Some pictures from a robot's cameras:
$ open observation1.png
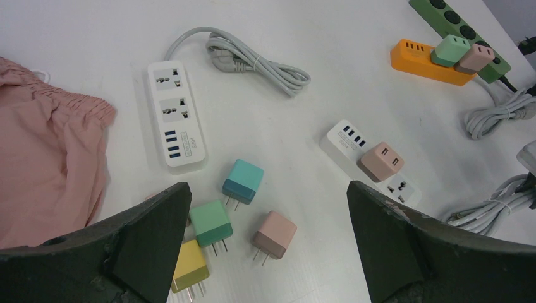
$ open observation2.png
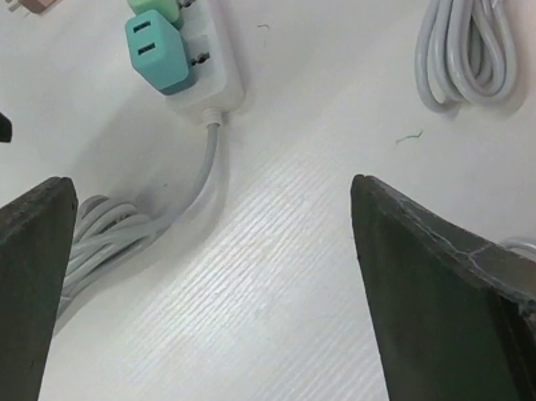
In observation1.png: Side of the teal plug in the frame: right.
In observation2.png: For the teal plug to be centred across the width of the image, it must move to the right.
